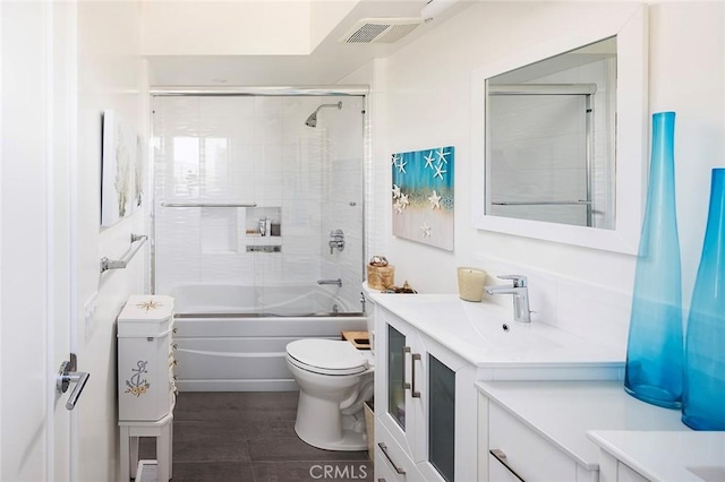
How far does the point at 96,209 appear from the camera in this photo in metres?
2.09

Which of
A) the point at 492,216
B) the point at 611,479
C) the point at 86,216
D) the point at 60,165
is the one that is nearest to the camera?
the point at 611,479

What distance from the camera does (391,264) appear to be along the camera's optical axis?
3.79 m

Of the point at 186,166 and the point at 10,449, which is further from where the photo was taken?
the point at 186,166

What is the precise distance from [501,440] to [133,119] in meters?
2.53

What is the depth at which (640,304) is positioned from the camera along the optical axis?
1.42m

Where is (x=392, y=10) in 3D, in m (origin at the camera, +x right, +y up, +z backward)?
(0.13, 1.02, -2.73)

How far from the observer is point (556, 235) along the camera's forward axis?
1992 millimetres

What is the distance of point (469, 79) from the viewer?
2.64 m

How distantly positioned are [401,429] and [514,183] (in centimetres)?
99

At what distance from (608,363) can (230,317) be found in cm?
306

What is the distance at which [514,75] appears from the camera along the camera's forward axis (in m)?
2.25

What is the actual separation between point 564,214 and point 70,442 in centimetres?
157

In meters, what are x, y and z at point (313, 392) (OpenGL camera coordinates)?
(-0.26, -0.80, -3.25)

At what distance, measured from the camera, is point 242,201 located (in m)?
4.57

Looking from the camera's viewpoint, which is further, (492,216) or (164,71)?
(164,71)

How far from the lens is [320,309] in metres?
4.41

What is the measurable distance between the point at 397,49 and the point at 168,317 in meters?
2.00

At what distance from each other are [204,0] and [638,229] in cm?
301

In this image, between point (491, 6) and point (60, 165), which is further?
point (491, 6)

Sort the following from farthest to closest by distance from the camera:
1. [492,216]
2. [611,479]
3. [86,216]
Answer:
[492,216] → [86,216] → [611,479]

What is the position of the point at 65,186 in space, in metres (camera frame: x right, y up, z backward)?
(-0.73, 0.14, -1.52)

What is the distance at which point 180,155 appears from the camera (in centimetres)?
446
